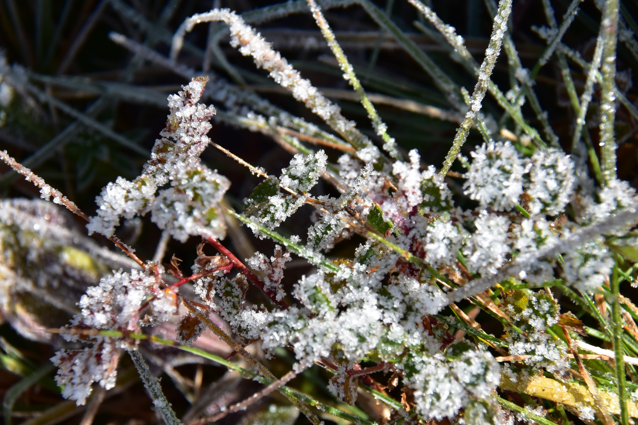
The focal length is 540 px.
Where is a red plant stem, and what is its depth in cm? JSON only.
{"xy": [189, 279], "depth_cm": 12.0}
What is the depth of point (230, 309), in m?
0.130
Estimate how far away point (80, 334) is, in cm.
11.7
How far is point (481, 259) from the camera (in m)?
0.115
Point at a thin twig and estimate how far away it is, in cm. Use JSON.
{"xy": [248, 273], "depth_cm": 12.9}
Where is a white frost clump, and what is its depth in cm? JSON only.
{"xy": [175, 170], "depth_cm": 11.8}
